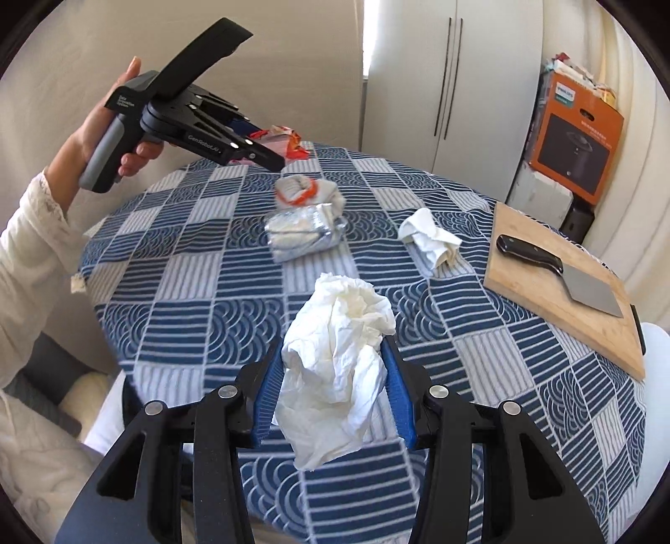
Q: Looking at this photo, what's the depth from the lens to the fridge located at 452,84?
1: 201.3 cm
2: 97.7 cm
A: 2: 97.7 cm
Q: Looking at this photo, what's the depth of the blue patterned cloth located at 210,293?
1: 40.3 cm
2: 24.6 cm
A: 2: 24.6 cm
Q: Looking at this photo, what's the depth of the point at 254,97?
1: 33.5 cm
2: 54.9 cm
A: 2: 54.9 cm
